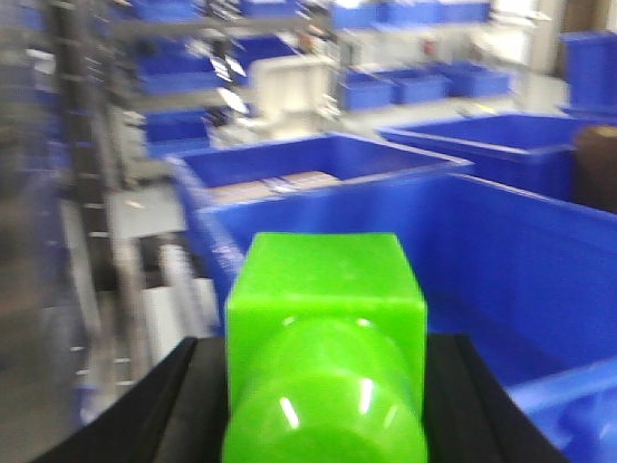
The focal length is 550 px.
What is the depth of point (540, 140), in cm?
116.1
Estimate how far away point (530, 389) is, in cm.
24.6
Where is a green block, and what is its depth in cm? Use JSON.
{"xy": [326, 311], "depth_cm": 9.1}
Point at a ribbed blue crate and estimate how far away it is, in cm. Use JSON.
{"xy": [562, 290], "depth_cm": 52.4}
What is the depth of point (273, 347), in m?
0.088
